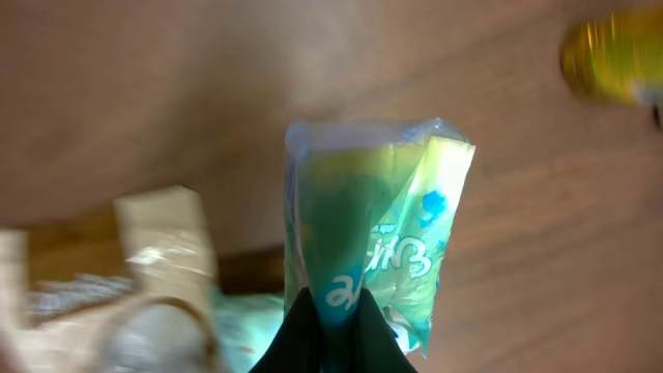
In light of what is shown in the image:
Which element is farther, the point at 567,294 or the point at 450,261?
the point at 567,294

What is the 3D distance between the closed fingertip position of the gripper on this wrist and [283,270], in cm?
17.0

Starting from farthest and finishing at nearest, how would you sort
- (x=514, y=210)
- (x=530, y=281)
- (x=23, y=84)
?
1. (x=530, y=281)
2. (x=514, y=210)
3. (x=23, y=84)

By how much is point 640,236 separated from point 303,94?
331 mm

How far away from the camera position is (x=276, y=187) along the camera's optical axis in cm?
23.9

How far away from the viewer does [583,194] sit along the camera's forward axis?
0.282m

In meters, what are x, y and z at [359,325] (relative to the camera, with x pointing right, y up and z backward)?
(0.006, -0.029, -0.071)

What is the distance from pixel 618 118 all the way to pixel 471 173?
0.425 feet

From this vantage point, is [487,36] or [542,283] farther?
[542,283]

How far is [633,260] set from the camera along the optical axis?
31.3cm

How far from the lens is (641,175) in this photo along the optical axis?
0.286m

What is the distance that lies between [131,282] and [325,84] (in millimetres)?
182

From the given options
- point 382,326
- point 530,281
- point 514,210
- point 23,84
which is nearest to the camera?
point 382,326

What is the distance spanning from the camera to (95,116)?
20.8 cm

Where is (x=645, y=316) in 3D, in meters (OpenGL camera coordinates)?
(0.316, -0.131, -0.337)

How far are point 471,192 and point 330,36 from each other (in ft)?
0.516

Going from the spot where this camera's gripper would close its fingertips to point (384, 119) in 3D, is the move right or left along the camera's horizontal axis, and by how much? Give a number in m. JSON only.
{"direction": "right", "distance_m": 0.038}

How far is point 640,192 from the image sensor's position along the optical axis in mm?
291

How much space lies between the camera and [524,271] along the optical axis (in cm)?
29.7

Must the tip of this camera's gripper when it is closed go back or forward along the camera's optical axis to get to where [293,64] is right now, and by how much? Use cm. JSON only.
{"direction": "forward", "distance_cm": 12.2}

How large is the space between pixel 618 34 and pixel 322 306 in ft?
0.894

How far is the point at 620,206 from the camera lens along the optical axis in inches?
11.50

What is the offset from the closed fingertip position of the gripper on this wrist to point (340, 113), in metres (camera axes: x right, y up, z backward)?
(0.006, 0.084, -0.136)

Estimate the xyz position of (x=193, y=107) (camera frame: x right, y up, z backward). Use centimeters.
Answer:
(-8.9, 5.1, -21.5)

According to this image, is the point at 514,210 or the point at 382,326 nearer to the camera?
the point at 382,326

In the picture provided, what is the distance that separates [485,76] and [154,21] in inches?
8.64

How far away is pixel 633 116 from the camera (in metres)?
0.268
